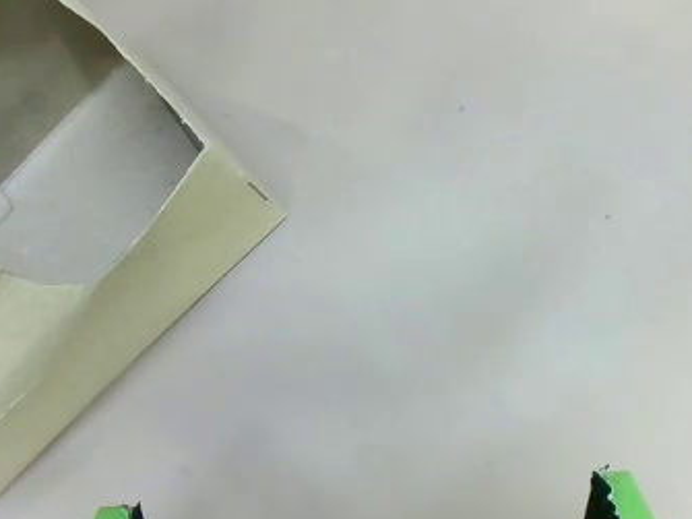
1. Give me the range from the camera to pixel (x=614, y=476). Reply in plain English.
From the viewpoint of this photo, pixel (x=614, y=476) is 122mm away.
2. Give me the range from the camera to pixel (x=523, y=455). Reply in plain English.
From the viewpoint of this photo, pixel (x=523, y=455) is 227mm away.
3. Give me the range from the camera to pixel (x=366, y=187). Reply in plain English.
From the viewpoint of this photo, pixel (x=366, y=187) is 245mm away.
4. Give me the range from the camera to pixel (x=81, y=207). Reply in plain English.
From the viewpoint of this photo, pixel (x=81, y=207) is 256mm away.
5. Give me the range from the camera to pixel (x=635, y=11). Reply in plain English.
From the viewpoint of this photo, pixel (x=635, y=11) is 243mm away.
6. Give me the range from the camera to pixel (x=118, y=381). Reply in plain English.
From the viewpoint of this photo, pixel (x=118, y=381) is 245mm away.
